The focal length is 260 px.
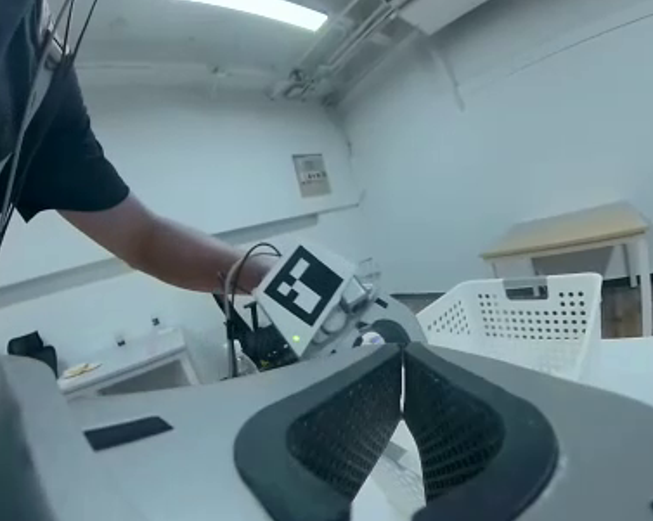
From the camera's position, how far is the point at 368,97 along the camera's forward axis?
9.829ft

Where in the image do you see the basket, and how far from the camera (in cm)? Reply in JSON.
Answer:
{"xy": [530, 303], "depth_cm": 35.0}

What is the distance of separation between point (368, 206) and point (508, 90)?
2295 millimetres

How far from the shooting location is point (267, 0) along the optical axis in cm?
134.5

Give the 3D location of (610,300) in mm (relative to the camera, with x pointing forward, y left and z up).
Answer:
(1298, -2144, -428)

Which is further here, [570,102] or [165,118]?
[165,118]

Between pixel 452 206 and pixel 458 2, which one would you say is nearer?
pixel 458 2

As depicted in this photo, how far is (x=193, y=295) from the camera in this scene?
8.573 ft

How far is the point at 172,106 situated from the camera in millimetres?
2448

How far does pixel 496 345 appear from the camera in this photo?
0.430m

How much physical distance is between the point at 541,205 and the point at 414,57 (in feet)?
7.041

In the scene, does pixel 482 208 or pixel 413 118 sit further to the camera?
pixel 413 118

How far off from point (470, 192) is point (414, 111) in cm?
115.3

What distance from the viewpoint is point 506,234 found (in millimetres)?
1758

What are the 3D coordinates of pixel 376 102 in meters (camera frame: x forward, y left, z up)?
(2.909, -0.554, 1.990)

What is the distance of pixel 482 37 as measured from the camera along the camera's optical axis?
163.3 centimetres

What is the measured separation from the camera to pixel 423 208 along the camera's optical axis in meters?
2.848

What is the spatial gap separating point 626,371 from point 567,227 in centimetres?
149.3
